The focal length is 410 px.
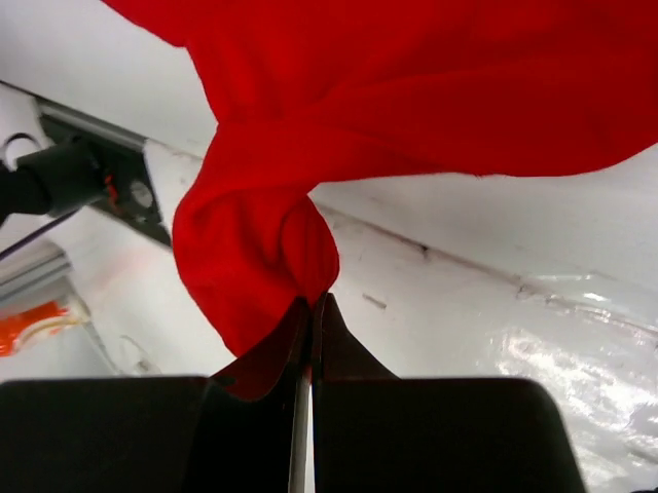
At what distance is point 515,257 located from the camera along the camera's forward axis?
192 mm

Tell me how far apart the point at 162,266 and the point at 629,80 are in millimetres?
416

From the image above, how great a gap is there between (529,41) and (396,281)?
14.1cm

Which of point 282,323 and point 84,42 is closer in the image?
point 282,323

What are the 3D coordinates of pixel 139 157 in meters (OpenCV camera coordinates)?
(-0.164, -0.079, 0.346)

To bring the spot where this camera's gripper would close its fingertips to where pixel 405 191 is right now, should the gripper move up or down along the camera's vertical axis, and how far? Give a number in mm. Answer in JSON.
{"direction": "up", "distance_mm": 49}

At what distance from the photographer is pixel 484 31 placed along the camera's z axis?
0.14m

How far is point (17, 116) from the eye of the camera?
1.491 ft

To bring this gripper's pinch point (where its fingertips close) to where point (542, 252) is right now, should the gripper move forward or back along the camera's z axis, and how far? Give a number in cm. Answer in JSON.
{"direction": "forward", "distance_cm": 3.4}

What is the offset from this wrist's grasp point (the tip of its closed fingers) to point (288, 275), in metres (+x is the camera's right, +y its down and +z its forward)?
(-0.011, -0.009, 0.002)

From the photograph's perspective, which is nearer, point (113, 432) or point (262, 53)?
point (113, 432)

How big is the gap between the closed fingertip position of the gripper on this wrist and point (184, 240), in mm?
58

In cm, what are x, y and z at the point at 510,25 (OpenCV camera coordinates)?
(6.2, -7.8, 13.9)

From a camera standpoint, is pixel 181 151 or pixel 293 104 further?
pixel 181 151

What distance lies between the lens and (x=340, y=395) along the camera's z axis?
0.03m

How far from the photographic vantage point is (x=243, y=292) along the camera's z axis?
15.2 centimetres

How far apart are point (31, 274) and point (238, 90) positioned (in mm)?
598

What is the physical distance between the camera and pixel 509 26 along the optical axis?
5.50 inches

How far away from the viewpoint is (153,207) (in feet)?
1.24

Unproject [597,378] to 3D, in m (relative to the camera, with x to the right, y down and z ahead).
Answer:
(0.130, 0.063, 0.196)

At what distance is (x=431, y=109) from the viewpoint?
6.14 inches

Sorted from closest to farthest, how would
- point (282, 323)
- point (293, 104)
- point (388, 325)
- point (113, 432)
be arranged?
point (113, 432) < point (282, 323) < point (293, 104) < point (388, 325)

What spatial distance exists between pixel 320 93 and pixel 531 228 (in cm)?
11.2

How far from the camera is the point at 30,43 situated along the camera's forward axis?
354 millimetres

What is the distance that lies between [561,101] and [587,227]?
0.06 m

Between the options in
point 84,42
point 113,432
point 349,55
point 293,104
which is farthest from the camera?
point 84,42

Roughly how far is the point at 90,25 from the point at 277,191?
0.25 m
